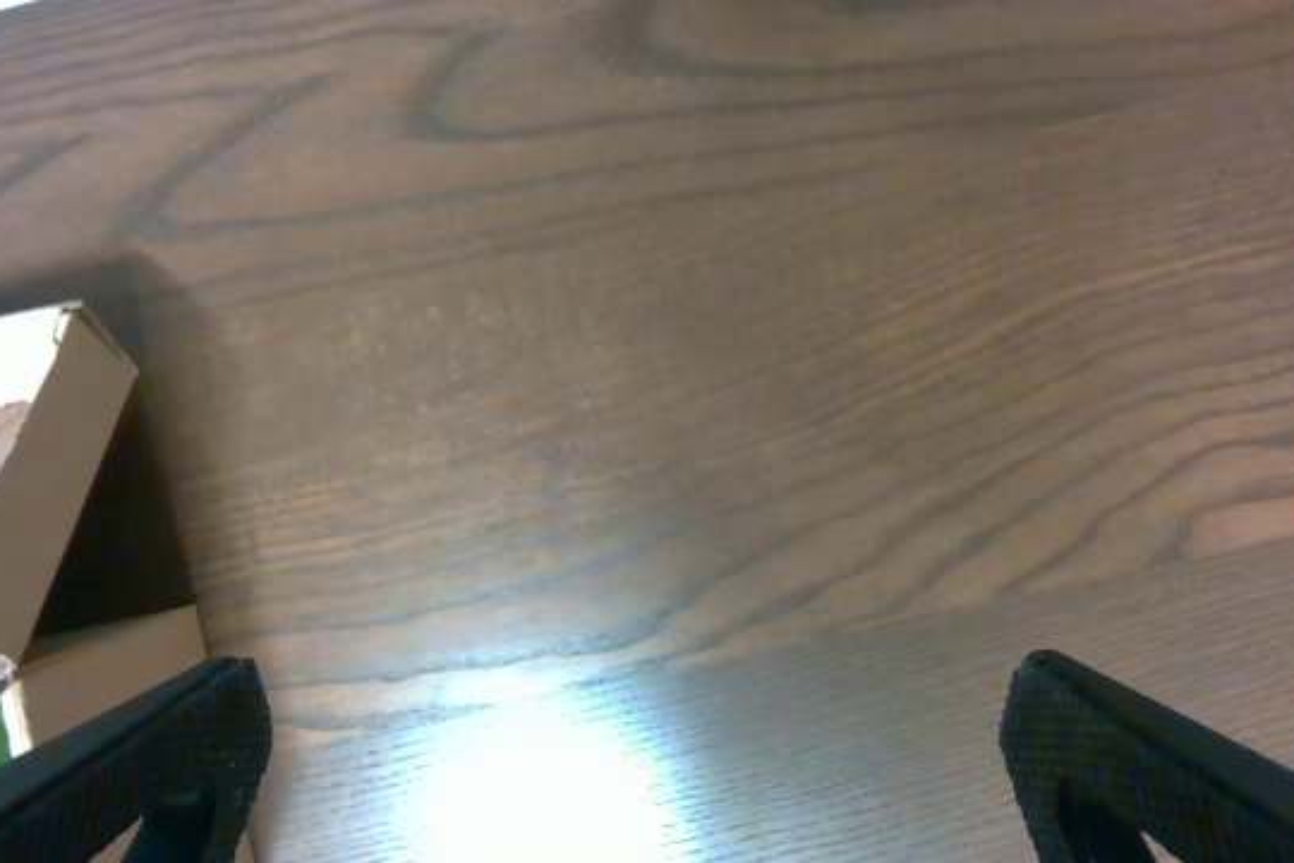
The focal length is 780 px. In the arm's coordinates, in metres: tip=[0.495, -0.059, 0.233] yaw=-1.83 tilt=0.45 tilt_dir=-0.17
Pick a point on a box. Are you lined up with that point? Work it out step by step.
Box: at (1, 391)
Spot straight below the gripper: (655, 518)
Error right in the picture ≈ -0.271 m
Error up in the picture ≈ 0.052 m
Picture right, in the arm's axes = (cos(yaw), sin(yaw)) = (cos(-1.83), sin(-1.83)) = (-0.256, -0.967)
Picture up, in the arm's axes = (-sin(yaw), cos(yaw)) = (0.967, -0.256)
Move = error right × picture right + error up × picture up = -0.271 × (-0.256, -0.967) + 0.052 × (0.967, -0.256) = (0.120, 0.249) m
New position = tip + move = (0.495, -0.059) + (0.120, 0.249) = (0.615, 0.190) m
Distance to move = √(0.120² + 0.249²) = 0.276 m
Lined up (within 0.02 m)? 0.276 ≥ 0.02, so no
